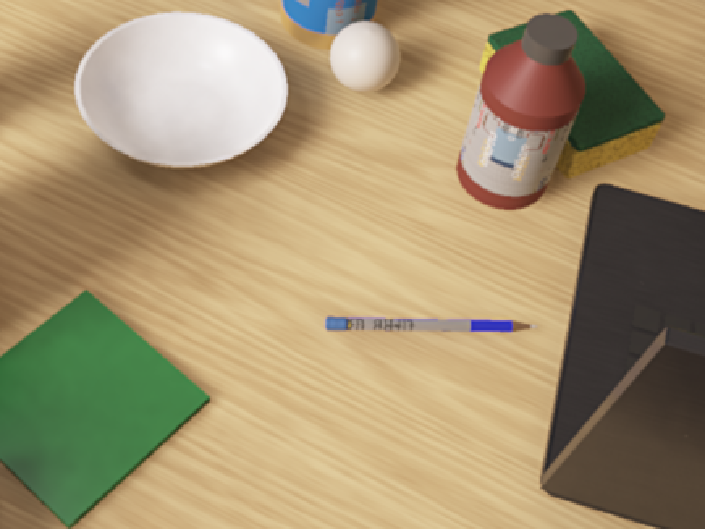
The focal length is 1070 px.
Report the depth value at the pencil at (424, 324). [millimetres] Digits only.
641
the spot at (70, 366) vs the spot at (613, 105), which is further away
spot at (613, 105)
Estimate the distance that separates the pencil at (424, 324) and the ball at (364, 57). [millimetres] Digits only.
193
